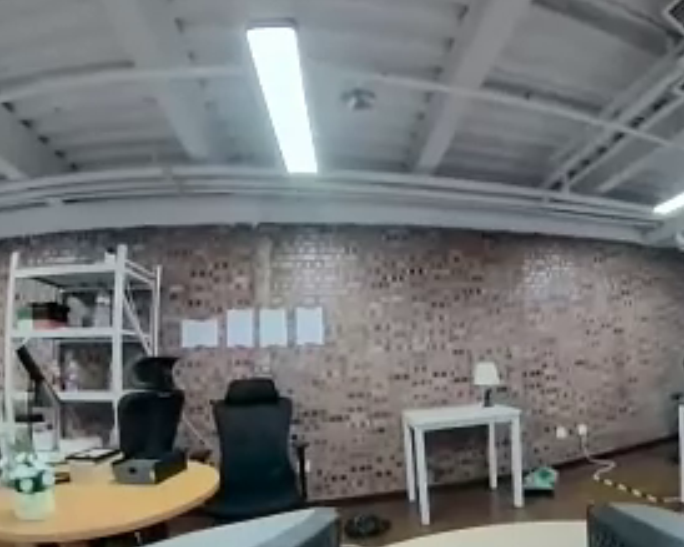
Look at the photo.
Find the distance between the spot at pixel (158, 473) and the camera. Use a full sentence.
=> Looking through the camera, the spot at pixel (158, 473) is about 51.0 inches away.
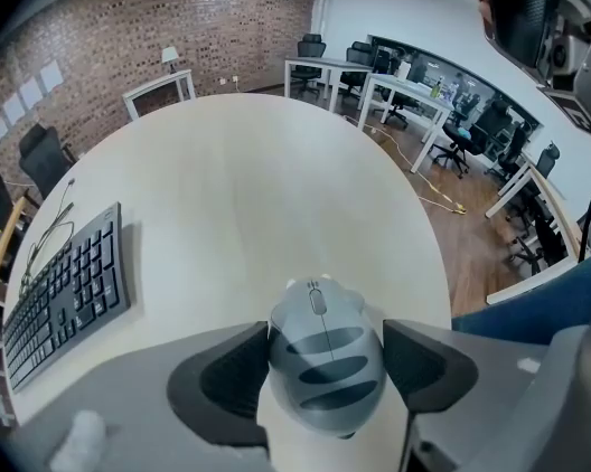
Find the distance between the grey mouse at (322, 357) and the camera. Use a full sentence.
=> Looking through the camera, the grey mouse at (322, 357) is about 2.7 inches away.
